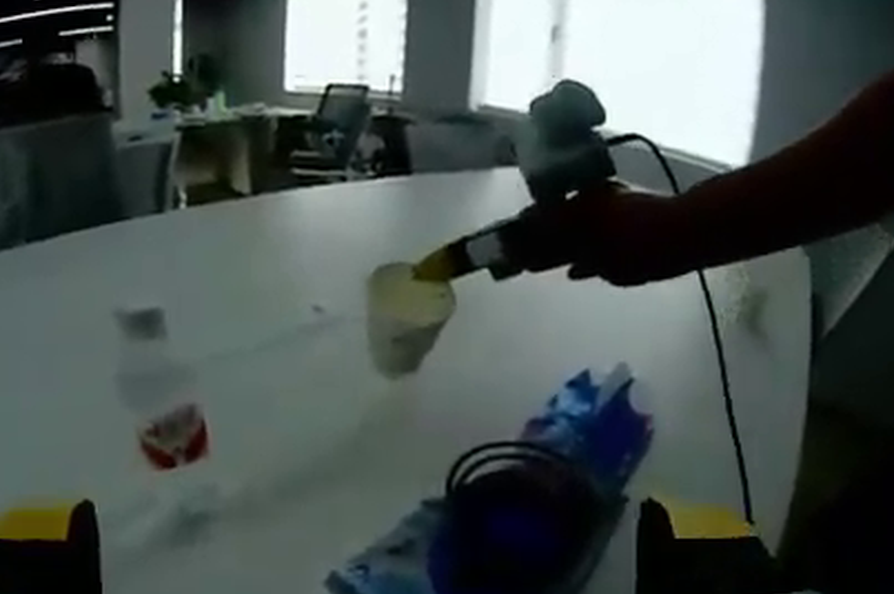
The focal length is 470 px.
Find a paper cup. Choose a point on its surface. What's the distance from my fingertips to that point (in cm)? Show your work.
Where the fingertips would meet: pixel (387, 465), depth ≈ 12.4 cm
Paper cup: pixel (409, 313), depth ≈ 36.0 cm
Ahead = object depth - fingertip depth = 36.0 - 12.4 = 23.6 cm
Right of the fingertips ≈ 1.2 cm
Down from the fingertips ≈ -2.8 cm
Distance = sqrt(ahead^2 + right^2 + down^2) = sqrt(23.6^2 + 1.2^2 + (-2.8)^2) = 23.8 cm
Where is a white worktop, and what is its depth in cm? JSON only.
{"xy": [14, 366], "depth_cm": 45.1}
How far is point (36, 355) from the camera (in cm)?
47.8
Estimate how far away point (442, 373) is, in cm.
49.0
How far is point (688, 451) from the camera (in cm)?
37.8
